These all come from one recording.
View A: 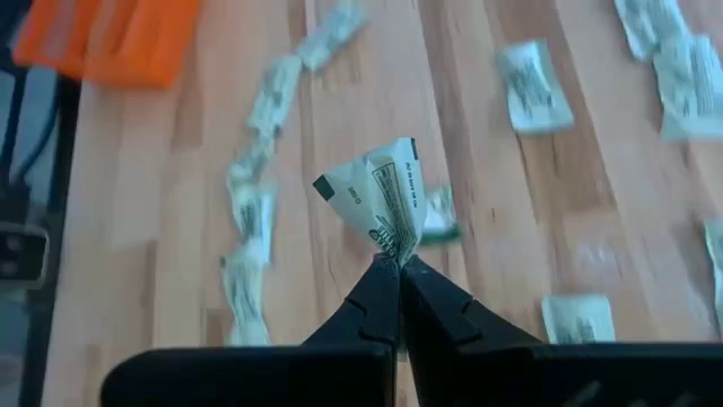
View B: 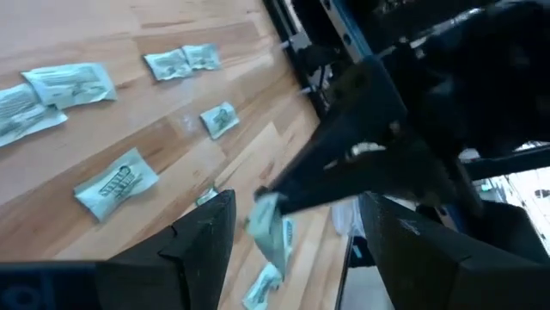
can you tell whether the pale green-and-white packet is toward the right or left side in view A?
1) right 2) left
1
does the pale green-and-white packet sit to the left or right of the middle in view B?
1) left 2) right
1
